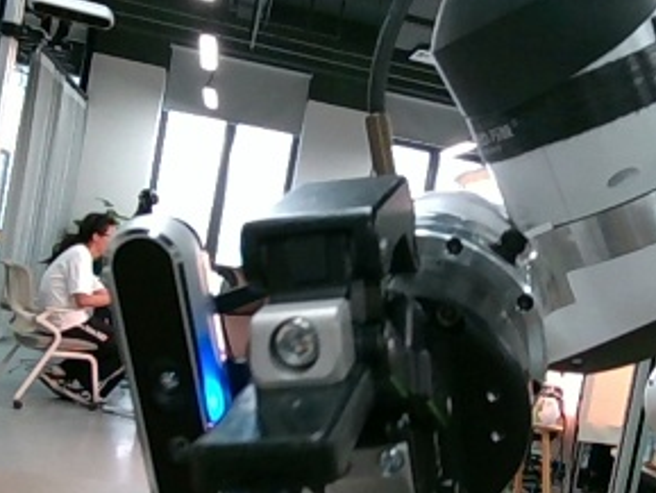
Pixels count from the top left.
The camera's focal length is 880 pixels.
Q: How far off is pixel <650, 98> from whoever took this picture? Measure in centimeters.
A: Roughly 28.1 cm.
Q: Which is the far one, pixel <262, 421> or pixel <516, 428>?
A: Pixel <516, 428> is the more distant one.
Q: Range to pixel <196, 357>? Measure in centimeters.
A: The camera is 19.3 cm from pixel <196, 357>.
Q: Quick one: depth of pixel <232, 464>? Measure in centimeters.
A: 15.0 cm or so.
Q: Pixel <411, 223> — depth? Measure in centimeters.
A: Pixel <411, 223> sits about 20.6 cm away.
